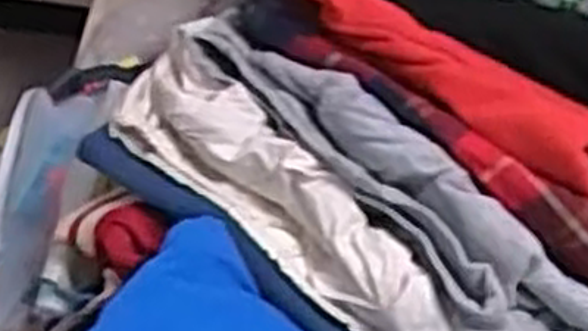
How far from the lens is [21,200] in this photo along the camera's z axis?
111.9 cm

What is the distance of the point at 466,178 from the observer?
89.4 cm

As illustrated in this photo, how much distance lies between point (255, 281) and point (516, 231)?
206mm

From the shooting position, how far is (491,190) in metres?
0.89

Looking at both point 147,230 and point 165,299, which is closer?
point 165,299

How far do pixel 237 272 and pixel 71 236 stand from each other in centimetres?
17.4

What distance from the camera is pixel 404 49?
90.8 cm

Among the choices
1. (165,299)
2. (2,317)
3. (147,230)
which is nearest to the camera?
(165,299)

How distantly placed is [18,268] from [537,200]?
0.51m

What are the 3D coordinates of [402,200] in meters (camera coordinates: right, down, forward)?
(0.085, 0.027, 0.891)

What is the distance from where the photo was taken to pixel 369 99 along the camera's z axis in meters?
0.91

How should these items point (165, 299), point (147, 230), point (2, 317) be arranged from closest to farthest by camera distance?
point (165, 299) → point (147, 230) → point (2, 317)

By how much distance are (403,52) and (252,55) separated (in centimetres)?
13.1

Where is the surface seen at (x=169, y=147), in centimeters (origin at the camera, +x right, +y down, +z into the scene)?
(-10.2, -1.5, 92.5)

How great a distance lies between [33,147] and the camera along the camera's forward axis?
3.699 feet

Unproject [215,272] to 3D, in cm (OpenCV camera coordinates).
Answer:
(-6.0, 8.2, 87.1)

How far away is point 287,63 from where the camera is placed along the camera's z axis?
0.93 meters

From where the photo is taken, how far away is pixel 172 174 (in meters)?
0.93

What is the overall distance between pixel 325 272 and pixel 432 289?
4.14 inches

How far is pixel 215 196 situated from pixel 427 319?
7.88 inches

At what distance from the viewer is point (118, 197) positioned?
941mm

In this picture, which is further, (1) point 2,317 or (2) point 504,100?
(1) point 2,317
